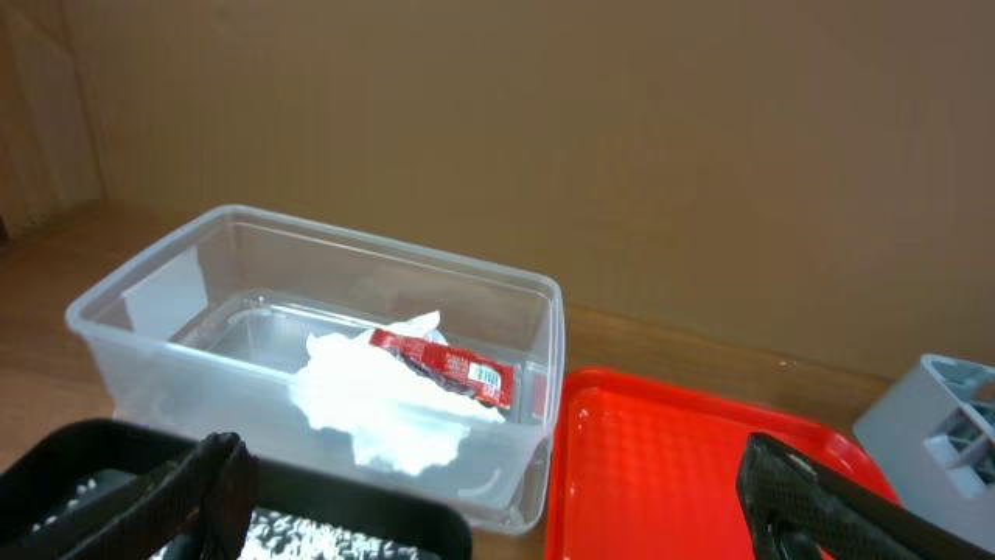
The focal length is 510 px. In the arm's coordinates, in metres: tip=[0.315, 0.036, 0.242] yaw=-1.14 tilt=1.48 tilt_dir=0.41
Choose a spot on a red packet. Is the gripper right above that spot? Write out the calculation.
Red packet: pixel (468, 374)
Spot straight below the gripper: below the picture
Offset right in the picture ≈ 0.017 m
Offset up in the picture ≈ 0.278 m
Picture right, in the arm's axes = (cos(yaw), sin(yaw)) = (cos(-1.14), sin(-1.14)) = (0.418, -0.909)
Picture up, in the arm's axes = (-sin(yaw), cos(yaw)) = (0.909, 0.418)
Move = offset right × picture right + offset up × picture up = 0.017 × (0.418, -0.909) + 0.278 × (0.909, 0.418) = (0.260, 0.101) m
New position = tip + move = (0.315, 0.036) + (0.260, 0.101) = (0.575, 0.137) m
Distance to move = √(0.260² + 0.101²) = 0.279 m
Lined up (within 0.02 m)? 0.279 ≥ 0.02, so no
